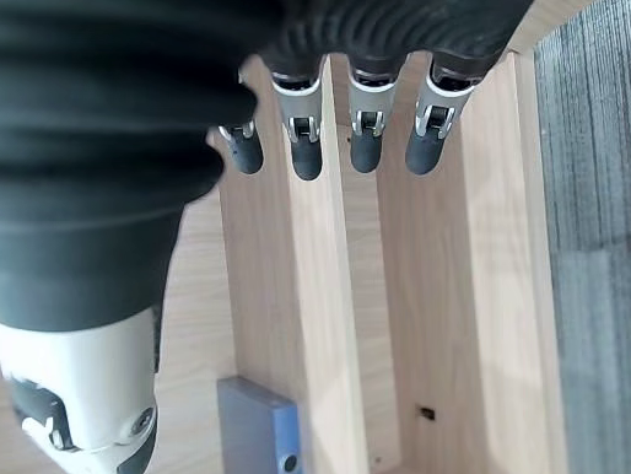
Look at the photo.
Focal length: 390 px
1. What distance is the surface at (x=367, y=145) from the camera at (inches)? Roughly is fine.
7 in
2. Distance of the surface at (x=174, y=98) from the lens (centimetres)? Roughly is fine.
5 cm
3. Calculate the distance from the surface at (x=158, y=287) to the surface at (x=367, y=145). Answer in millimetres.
135 mm
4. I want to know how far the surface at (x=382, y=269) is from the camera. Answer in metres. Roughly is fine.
0.89 m
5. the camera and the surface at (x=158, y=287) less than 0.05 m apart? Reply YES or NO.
NO
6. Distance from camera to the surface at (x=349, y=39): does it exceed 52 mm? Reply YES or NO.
YES
